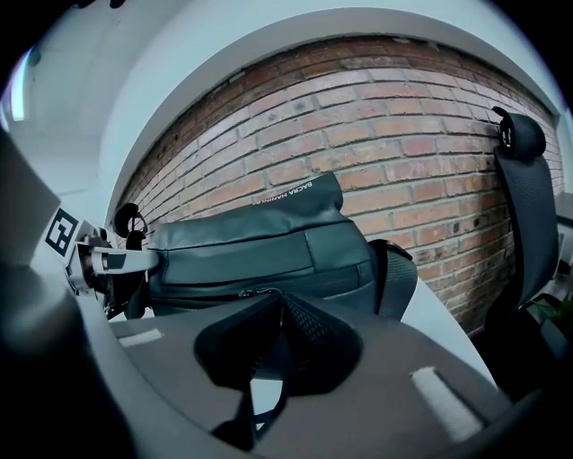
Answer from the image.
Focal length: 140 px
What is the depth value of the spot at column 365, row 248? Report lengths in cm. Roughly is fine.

The camera is 11 centimeters from the spot at column 365, row 248.

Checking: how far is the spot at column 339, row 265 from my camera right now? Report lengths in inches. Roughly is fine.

It's roughly 4 inches from the lens.

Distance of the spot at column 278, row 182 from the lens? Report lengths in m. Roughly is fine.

The depth is 0.36 meters.

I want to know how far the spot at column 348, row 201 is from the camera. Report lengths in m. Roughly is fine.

It's roughly 0.32 meters from the lens.

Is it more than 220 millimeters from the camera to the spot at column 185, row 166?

yes

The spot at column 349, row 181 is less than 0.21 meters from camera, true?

no

